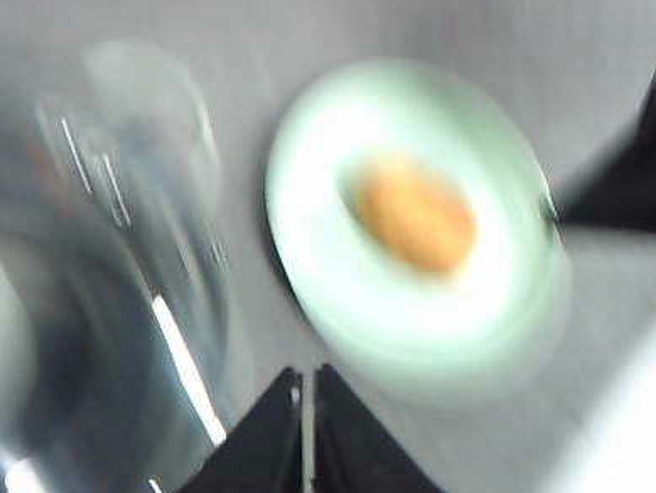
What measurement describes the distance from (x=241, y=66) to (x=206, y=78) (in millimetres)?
29

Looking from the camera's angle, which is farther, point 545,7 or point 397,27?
point 545,7

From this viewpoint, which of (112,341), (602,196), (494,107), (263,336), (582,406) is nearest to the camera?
(602,196)

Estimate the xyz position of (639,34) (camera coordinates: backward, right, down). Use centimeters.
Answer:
(-67.4, 27.5, -18.7)

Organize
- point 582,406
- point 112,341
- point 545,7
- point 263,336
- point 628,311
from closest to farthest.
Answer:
point 112,341, point 263,336, point 582,406, point 628,311, point 545,7

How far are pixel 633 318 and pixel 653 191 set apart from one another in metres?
0.268

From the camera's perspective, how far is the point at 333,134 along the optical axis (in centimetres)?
55.5

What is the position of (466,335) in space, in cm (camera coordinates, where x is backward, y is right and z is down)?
(-52.3, 9.3, 6.0)

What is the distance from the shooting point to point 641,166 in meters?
0.323

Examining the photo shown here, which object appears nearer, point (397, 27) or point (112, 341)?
point (112, 341)

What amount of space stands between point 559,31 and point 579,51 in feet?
0.080

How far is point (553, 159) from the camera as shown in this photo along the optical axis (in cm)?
60.1

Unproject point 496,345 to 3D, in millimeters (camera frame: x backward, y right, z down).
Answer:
(-527, 114, 67)

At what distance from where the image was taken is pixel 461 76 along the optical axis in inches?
24.02

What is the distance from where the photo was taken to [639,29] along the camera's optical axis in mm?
675

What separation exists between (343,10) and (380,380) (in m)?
0.295

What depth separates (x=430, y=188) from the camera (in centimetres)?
53.8

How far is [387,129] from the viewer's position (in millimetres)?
573

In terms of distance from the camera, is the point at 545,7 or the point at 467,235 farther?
the point at 545,7

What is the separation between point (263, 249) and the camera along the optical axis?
515mm

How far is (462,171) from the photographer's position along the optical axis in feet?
1.880

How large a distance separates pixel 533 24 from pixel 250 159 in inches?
11.24

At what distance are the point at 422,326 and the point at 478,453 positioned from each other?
0.284ft
